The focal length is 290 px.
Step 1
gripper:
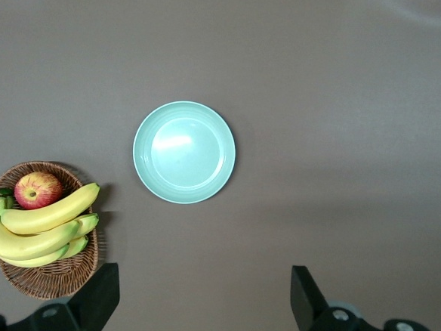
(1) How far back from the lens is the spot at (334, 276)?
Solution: 60.2 cm
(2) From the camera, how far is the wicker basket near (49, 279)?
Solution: 59.8 cm
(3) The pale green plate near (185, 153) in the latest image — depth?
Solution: 58.6 cm
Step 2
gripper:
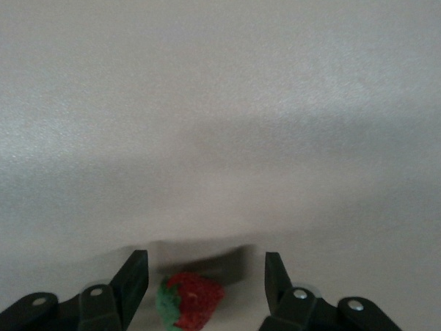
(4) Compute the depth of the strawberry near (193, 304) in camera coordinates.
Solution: 13.9 cm
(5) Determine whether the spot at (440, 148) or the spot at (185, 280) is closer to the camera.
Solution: the spot at (185, 280)
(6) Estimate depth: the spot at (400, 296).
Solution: 17.8 cm
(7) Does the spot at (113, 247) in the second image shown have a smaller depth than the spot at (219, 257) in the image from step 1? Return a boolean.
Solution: true
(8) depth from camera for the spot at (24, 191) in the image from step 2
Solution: 15.2 cm
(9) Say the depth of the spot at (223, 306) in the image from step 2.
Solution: 16.8 cm
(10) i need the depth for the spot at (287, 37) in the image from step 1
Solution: 57.7 cm
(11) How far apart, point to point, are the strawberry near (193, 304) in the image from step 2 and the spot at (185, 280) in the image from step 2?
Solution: 1.3 cm
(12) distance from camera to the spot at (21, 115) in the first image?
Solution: 59.3 cm
